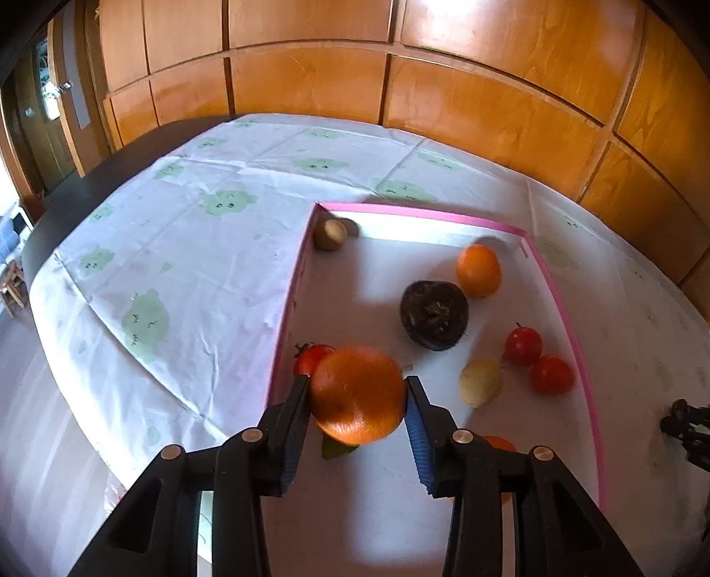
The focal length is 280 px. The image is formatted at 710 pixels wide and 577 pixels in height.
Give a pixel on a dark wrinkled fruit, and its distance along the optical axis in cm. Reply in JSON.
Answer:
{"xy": [434, 315], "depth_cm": 15.3}

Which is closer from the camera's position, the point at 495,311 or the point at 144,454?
the point at 144,454

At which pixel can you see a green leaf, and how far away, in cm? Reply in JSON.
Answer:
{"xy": [337, 449], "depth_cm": 12.1}

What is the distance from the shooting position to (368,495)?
0.11 meters

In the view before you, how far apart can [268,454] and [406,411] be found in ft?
0.18

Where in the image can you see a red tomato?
[310, 358]

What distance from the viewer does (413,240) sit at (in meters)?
0.23

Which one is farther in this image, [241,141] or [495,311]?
[241,141]

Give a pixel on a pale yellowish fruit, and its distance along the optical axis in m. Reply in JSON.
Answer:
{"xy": [479, 382], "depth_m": 0.131}

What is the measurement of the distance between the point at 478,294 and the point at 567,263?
16.6 centimetres

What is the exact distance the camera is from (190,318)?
0.559 feet

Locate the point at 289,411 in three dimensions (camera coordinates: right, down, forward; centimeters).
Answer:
(-2.1, 3.9, 8.1)

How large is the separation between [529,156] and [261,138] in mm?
441

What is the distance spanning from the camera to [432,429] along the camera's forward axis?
0.237 ft

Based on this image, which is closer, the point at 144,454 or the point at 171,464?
the point at 171,464

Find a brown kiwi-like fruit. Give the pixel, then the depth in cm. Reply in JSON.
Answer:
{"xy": [329, 234], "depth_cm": 20.0}

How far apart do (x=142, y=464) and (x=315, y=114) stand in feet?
1.95

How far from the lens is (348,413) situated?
88mm

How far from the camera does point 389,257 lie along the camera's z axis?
0.699ft

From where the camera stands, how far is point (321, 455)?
121 mm

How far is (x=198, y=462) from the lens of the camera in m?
0.06

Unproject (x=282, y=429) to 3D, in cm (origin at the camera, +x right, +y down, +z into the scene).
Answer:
(-2.2, 4.1, 7.2)

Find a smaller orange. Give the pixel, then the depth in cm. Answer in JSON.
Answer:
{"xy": [478, 270], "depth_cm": 17.7}
